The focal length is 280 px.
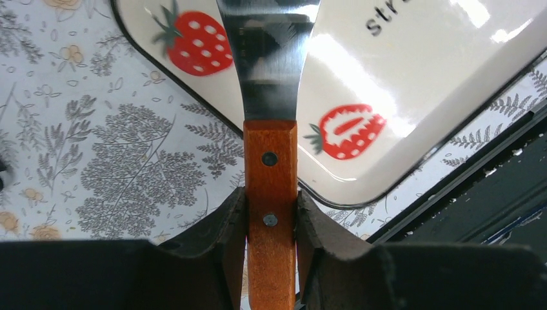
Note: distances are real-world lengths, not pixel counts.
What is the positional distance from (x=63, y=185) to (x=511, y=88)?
39.7 cm

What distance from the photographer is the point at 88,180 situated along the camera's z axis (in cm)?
25.6

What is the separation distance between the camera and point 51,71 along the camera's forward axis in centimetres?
22.3

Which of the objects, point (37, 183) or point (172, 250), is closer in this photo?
point (172, 250)

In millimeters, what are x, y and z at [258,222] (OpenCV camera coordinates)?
(-7, 30, 128)

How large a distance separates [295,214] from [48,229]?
285 mm

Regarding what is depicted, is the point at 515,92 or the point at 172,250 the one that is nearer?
the point at 172,250

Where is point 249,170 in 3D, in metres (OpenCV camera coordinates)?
(-0.011, 0.005, 0.122)

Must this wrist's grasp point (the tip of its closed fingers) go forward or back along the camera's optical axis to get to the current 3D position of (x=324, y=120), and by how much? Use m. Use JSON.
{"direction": "forward", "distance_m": 0.079}

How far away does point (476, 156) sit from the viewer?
0.24 meters

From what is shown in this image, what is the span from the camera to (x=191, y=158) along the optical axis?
24.6 centimetres

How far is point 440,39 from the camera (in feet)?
0.67

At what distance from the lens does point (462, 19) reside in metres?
0.20

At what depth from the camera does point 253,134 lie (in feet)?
0.39

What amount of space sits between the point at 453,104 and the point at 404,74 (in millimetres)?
49

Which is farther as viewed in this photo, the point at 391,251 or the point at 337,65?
the point at 337,65

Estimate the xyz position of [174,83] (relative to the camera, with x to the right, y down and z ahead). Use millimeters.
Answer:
(-81, -60, 224)

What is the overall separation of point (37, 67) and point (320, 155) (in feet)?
0.80

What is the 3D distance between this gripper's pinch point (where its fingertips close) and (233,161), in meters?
0.10

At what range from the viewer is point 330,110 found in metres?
0.23

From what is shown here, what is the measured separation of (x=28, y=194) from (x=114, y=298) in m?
0.32

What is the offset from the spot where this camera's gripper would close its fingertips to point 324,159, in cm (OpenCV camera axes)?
(4.5, -1.7, 9.0)

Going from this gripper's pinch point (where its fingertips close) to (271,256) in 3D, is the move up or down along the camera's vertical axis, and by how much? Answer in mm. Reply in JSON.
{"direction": "down", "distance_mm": 28}

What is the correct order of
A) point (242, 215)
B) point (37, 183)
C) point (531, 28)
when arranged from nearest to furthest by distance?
1. point (242, 215)
2. point (531, 28)
3. point (37, 183)

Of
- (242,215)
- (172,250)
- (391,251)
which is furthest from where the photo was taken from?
(242,215)

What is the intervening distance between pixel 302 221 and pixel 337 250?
0.03 metres

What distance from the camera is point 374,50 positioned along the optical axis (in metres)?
0.21
